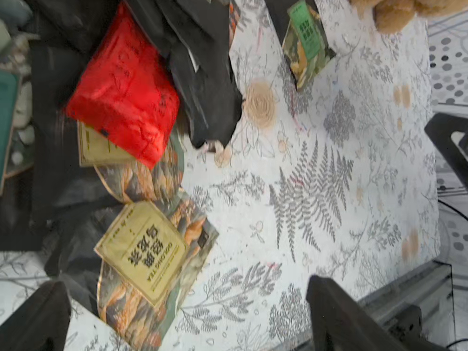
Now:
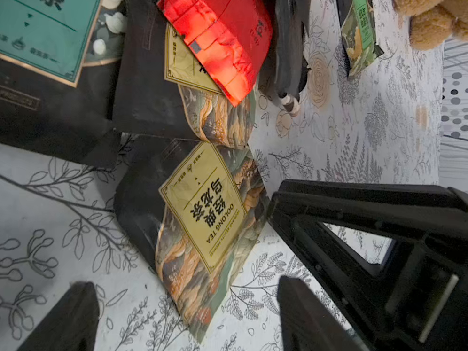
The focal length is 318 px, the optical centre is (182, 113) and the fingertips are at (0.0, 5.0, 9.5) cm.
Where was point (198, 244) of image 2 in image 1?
[139, 284]
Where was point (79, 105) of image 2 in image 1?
[7, 207]
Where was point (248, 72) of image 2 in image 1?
[158, 138]
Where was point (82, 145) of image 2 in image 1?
[15, 237]
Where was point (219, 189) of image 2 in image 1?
[155, 233]
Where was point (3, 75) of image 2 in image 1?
out of view
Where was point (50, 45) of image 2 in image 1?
out of view
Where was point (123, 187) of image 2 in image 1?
[56, 258]
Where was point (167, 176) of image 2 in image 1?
[101, 236]
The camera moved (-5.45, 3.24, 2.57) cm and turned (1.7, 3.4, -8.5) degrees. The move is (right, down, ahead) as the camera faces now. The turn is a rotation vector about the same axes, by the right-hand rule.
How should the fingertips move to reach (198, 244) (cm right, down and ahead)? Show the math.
Same point in image 1: (139, 284)
Lens distortion: small
Without the rotation = (139, 284) rotated by (-1.7, -3.4, 8.5) degrees = (92, 289)
Parallax in x = 92 - 198 = -106 px
Pixels from centre = 92 - 182 = -90 px
Depth = (focal length * move right - pixels from centre * move ahead) / parallax = (318 * (-5.45) - (-90) * 2.57) / (-106) = (-1733.1 - (-231.3)) / (-106) = -1501.8 / (-106) = 14.2 cm
Right of the camera ≈ 0.7 cm
Down from the camera ≈ 5.5 cm
Offset = (right, down, depth) - fingertips = (0.7, 5.5, 14.2) - (0.0, 5.0, 9.5) = (0.7, 0.5, 4.7) cm
Is that point where the fingertips would close? no
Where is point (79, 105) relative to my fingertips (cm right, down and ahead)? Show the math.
Same point in image 1: (7, 207)
Lens distortion: small
Without the rotation = (7, 207) rotated by (-1.7, -3.4, 8.5) degrees = (-33, 191)
Parallax in x = -33 - 79 = -112 px
Pixels from centre = -33 - 182 = -215 px
Depth = (focal length * move right - pixels from centre * move ahead) / parallax = (318 * (-5.45) - (-215) * 2.57) / (-112) = (-1733.1 - (-552.55)) / (-112) = -1180.55 / (-112) = 10.5 cm
Right of the camera = (x - centre x) * depth / focal length = (79 - 182) * 10.5 / 318 = -3.4 cm
Down from the camera = (y - centre y) * depth / focal length = (105 - 113) * 10.5 / 318 = -0.3 cm
Offset = (right, down, depth) - fingertips = (-3.4, -0.3, 10.5) - (0.0, 5.0, 9.5) = (-3.4, -5.3, 1.0) cm
Is that point where the fingertips would close? no
